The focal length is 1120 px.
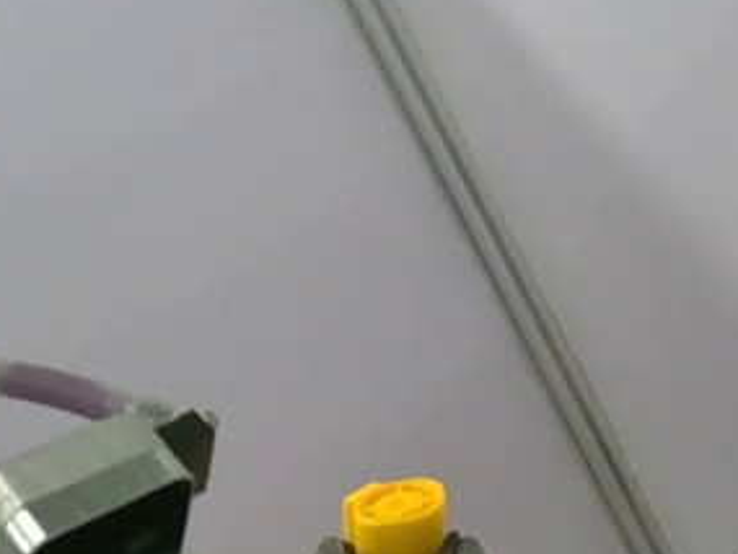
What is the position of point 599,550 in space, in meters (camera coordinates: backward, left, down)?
(-1.043, -0.222, 0.262)

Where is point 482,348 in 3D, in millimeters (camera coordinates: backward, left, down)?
(-1020, -106, 67)

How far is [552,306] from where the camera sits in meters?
1.027

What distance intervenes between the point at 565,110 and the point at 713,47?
16.0 centimetres

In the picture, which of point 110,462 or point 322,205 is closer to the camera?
point 110,462

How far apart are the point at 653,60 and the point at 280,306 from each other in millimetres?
353

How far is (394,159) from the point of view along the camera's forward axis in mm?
1012

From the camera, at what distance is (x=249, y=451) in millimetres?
904

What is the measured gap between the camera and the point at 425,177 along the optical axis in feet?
3.358

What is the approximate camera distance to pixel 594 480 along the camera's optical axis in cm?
104.7

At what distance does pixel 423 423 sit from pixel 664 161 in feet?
1.005

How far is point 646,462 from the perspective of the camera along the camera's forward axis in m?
1.022

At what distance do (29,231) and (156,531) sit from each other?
2.131 ft

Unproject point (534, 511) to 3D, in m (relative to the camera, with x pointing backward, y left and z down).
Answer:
(-1.016, -0.155, 0.218)

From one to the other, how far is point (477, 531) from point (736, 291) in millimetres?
318

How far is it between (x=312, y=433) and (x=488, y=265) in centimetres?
23.2

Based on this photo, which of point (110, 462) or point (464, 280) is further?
point (464, 280)

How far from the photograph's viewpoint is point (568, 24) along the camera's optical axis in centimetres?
87.0

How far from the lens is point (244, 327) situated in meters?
0.920

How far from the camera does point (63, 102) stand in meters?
0.887
